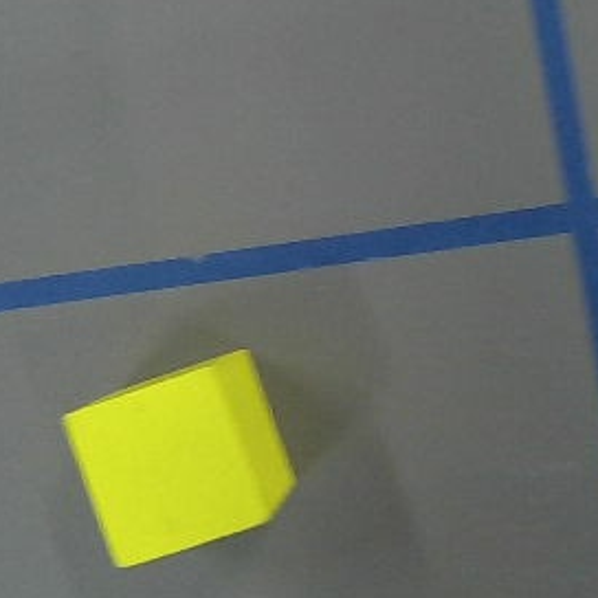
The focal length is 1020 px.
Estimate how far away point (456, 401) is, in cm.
34.4
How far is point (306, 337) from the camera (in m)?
0.350
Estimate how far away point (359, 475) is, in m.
0.347
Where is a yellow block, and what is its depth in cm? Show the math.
Position in the image: (179, 451)
Edge pixels: (89, 493), (276, 427)
Size in pixels = sqrt((276 - 89)^2 + (493 - 427)^2) = 198 px
Physical size ≈ 5.9 cm
Depth = focal length * physical size / size in pixels = 1020 * 5.9 / 198 = 30.4 cm
